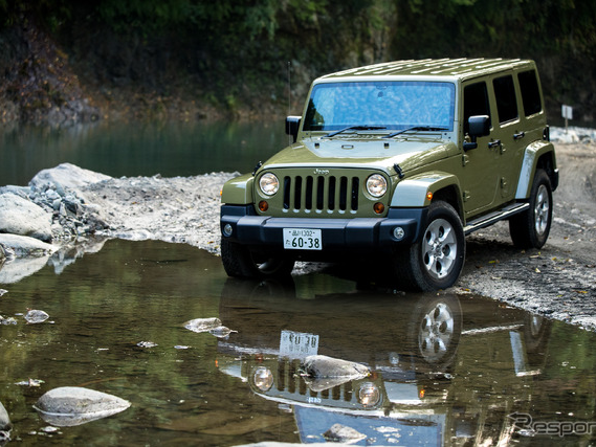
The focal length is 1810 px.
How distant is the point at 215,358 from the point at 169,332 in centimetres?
137

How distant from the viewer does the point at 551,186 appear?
68.1 feet

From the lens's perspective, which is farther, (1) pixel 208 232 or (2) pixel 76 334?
(1) pixel 208 232

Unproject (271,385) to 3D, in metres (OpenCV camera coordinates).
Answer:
(-0.16, 1.00, 11.13)

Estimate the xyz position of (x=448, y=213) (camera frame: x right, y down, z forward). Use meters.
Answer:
(1.35, -0.09, 16.22)

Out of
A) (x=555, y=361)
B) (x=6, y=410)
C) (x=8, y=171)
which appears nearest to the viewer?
(x=6, y=410)

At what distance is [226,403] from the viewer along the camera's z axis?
34.3 feet

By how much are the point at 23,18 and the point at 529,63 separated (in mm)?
42519

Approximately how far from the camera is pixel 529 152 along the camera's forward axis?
19783mm

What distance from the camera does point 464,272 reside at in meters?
17.9

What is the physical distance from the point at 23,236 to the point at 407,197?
6534mm

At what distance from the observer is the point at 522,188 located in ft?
64.1

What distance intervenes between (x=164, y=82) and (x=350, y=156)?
51.3 m

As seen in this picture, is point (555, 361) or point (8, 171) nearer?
point (555, 361)

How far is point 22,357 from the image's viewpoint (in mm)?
12108

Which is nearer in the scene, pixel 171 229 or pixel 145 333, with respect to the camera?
pixel 145 333

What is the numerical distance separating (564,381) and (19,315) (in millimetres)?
4930

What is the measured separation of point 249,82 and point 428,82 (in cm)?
5197

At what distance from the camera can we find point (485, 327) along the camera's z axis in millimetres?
14043

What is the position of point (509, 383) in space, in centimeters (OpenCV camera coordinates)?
(131, 99, 1123)

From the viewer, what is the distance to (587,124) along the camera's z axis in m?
71.5

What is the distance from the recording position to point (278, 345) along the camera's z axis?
12.9 metres

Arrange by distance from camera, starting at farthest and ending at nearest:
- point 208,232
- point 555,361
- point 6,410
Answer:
point 208,232
point 555,361
point 6,410
